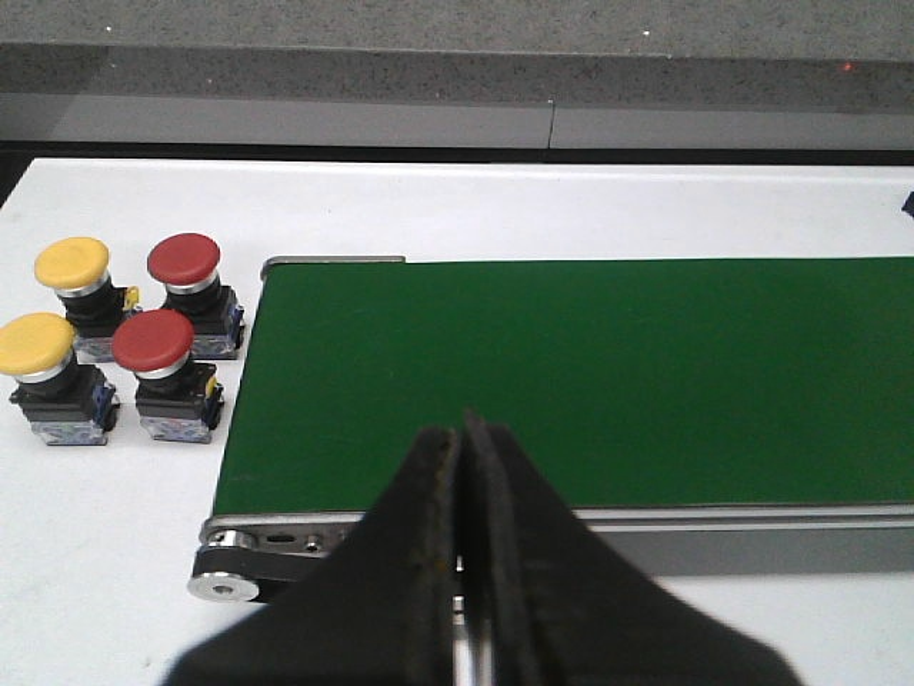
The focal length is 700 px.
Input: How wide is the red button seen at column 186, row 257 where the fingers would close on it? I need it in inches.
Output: About 1.5 inches.
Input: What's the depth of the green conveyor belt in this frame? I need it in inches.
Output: About 13.3 inches.
